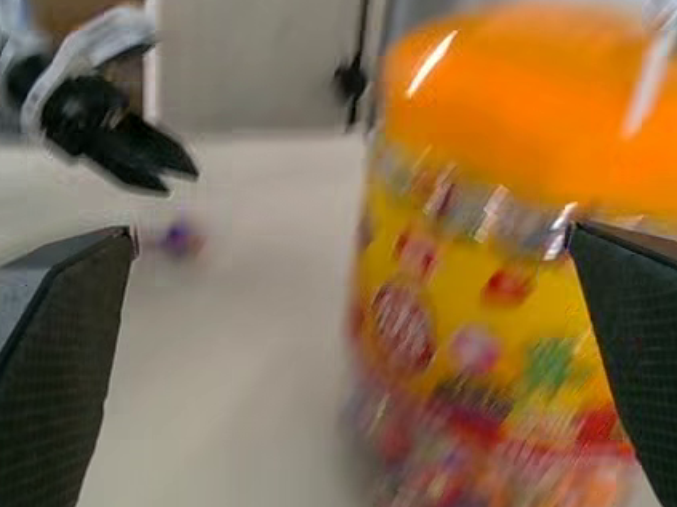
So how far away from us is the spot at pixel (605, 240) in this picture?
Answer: Roughly 3.7 in.
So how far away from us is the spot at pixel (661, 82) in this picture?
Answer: Roughly 7.5 in.
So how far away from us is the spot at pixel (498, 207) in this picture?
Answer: Roughly 8.2 in.
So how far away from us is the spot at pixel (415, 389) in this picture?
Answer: Roughly 10.0 in.
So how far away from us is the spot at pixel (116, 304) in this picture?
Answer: Roughly 3.6 in.
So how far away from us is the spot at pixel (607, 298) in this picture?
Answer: Roughly 3.7 in.
